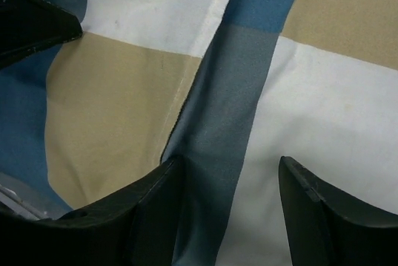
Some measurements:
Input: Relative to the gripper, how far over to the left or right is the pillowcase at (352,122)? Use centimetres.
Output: Right: 6.1 centimetres.
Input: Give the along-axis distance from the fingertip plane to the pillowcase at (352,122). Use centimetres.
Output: 0.7 centimetres.
